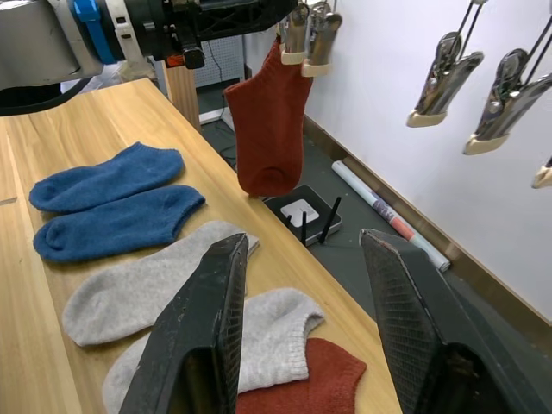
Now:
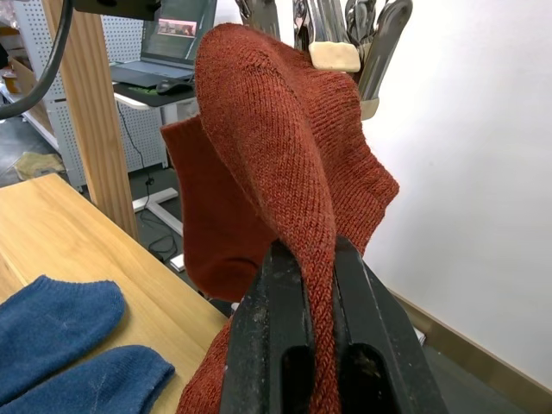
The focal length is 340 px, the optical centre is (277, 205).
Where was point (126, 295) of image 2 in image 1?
[184, 160]
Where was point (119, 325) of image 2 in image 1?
[178, 174]
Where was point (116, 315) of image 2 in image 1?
[177, 168]
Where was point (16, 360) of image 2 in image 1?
[124, 181]
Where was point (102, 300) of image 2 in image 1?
[170, 159]
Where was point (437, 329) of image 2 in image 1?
[462, 258]
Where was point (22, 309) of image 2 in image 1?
[127, 157]
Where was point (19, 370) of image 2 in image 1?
[126, 187]
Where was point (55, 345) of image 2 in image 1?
[143, 179]
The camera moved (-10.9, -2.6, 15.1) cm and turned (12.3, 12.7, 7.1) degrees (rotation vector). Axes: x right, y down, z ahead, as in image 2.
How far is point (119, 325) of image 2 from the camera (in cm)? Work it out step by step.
Same point in image 1: (178, 174)
Lens distortion: small
With the camera's turn undone = (178, 174) rotated by (-12.3, -12.7, -7.1) degrees = (89, 267)
Disparity in y = 267 - 325 = -58 px
Pixels from centre = 267 - 205 = 62 px
Depth = (focal length · move down - pixels from centre · move ahead) / disparity = (340 · (-2.6) - 62 · 15.1) / (-58) = (-884 - 936.2) / (-58) = -1820.2 / (-58) = 31.4 cm
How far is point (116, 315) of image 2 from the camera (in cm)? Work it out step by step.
Same point in image 1: (177, 168)
Lens distortion: small
With the camera's turn undone = (177, 168) rotated by (-12.3, -12.7, -7.1) degrees = (88, 260)
Disparity in y = 260 - 315 = -55 px
Pixels from centre = 260 - 205 = 55 px
Depth = (focal length · move down - pixels from centre · move ahead) / disparity = (340 · (-2.6) - 55 · 15.1) / (-55) = (-884 - 830.5) / (-55) = -1714.5 / (-55) = 31.2 cm
